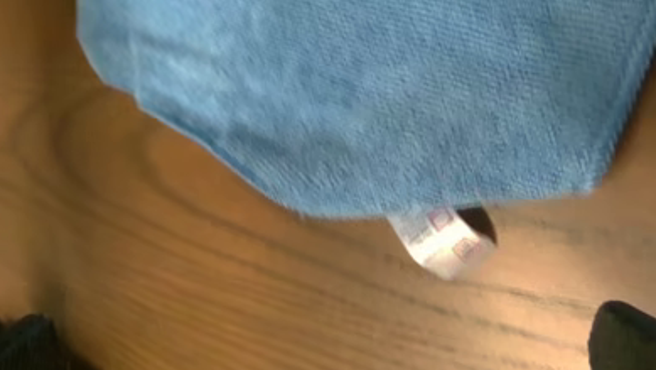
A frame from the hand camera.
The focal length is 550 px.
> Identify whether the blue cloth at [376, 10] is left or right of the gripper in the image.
right
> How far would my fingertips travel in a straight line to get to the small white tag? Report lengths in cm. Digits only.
8.2
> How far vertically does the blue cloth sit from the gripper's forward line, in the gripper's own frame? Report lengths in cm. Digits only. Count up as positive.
+3.6
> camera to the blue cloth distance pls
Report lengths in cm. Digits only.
19.0
